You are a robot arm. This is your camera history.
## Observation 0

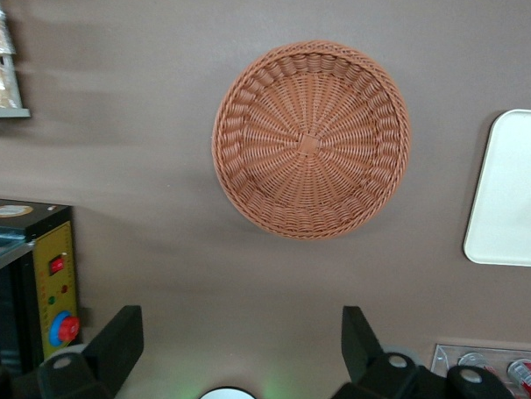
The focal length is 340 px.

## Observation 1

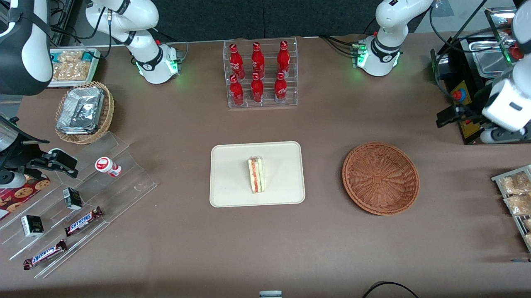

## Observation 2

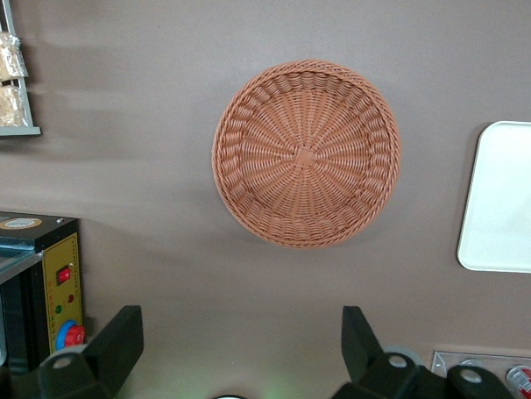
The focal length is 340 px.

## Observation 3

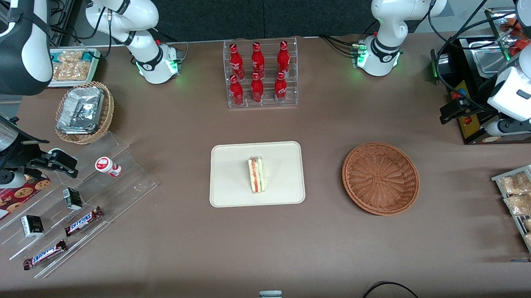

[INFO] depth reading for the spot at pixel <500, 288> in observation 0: 61.6 centimeters
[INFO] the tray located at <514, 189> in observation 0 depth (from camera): 56.6 centimeters
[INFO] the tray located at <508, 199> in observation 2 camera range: 58.5 centimeters
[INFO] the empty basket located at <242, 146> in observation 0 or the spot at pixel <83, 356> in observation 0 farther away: The empty basket located at <242, 146> in observation 0
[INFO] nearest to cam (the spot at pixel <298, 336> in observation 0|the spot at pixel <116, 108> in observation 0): The spot at pixel <116, 108> in observation 0
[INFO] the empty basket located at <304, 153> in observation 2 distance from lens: 57.2 centimeters
